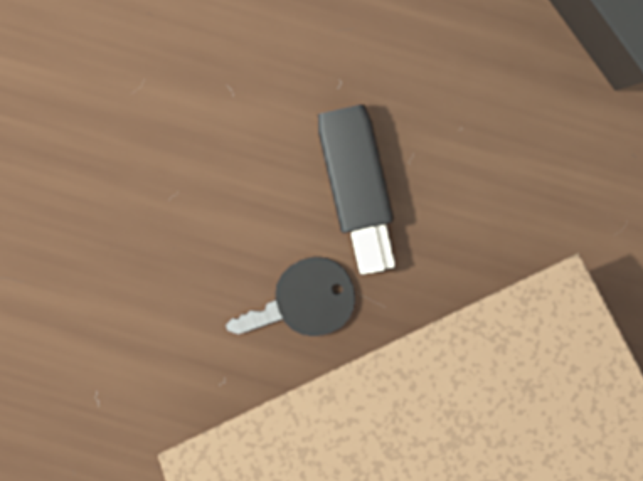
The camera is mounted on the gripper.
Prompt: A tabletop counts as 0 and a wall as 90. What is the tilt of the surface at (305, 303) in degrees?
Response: 0

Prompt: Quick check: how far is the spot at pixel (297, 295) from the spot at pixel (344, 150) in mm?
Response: 54

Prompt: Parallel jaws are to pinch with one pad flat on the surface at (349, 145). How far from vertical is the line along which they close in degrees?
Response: 0

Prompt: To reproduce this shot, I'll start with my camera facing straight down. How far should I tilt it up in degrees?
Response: 9

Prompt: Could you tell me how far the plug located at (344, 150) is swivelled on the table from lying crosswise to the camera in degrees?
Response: 77

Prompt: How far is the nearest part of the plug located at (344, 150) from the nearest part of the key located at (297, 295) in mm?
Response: 5

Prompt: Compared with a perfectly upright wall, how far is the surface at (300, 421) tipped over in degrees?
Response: 67

